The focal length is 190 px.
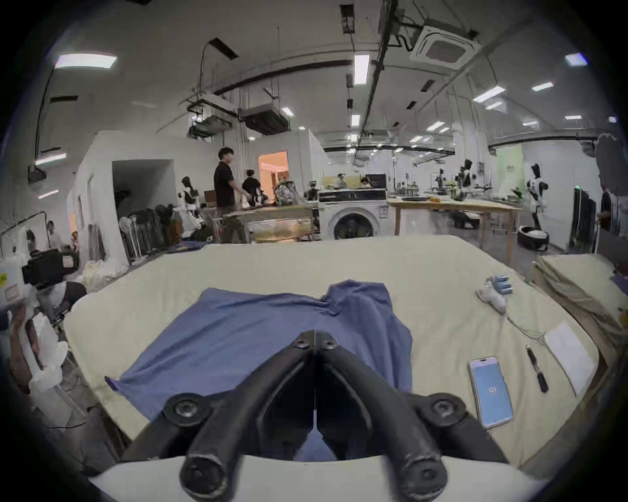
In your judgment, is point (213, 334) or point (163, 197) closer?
point (213, 334)

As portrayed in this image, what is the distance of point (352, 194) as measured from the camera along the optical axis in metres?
1.486

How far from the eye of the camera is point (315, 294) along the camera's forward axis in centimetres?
56.4

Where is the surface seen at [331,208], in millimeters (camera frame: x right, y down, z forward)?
(146, -364, 1548)

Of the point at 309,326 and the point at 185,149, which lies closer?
the point at 309,326

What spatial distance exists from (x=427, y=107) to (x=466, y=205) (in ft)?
23.944

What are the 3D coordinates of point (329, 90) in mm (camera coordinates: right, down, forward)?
(664, -6720, 5857)

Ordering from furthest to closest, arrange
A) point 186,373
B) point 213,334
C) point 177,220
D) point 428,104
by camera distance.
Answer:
point 428,104 > point 177,220 > point 213,334 > point 186,373

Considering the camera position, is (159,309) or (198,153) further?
(198,153)

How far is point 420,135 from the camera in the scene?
247.16 inches

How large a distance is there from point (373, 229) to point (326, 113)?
26.136ft

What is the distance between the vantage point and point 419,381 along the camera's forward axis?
0.795 feet

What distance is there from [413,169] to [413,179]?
469 mm

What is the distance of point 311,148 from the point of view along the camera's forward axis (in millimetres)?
6087

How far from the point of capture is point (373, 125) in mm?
6793

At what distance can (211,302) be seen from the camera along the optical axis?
522mm

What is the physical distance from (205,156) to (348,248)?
6.271 m

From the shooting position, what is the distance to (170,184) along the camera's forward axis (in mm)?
3956

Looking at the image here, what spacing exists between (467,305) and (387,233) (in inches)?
48.97

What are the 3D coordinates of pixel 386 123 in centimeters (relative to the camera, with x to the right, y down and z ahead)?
(319.9, -568.8, 657.3)

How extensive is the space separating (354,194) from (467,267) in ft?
3.565

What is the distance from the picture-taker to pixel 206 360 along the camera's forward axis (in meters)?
0.318

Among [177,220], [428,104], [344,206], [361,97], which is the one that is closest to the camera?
[344,206]
